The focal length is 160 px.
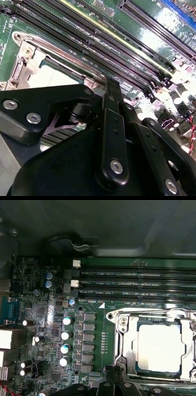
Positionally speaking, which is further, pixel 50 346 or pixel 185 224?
pixel 50 346

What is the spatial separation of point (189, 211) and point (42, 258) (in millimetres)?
135

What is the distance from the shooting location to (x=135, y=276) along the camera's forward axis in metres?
0.170

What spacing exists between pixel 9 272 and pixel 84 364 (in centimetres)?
12.7

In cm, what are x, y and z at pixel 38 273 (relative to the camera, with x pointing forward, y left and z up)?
(17.7, 6.6, 2.7)

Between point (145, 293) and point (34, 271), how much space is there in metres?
0.123

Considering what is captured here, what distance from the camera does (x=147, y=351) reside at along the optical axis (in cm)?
16.0

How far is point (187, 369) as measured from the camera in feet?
0.530

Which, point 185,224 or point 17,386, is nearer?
point 185,224

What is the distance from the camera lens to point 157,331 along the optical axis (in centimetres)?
16.1

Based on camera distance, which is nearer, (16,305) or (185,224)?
(185,224)

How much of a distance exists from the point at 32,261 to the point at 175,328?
16.8 cm

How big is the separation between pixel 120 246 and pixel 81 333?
9.5 centimetres

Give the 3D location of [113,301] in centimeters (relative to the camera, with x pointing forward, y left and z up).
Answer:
(16.9, -1.6, -0.4)

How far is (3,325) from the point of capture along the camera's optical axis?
6.62 inches

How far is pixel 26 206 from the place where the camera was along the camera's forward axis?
10.5 centimetres

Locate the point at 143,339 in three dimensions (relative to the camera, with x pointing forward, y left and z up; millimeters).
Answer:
(160, -45, -41)

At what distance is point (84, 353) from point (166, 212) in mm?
138

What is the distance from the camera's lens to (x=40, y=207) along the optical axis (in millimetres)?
106

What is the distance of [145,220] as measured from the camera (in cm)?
11.7

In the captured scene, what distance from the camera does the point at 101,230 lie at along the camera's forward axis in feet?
0.430
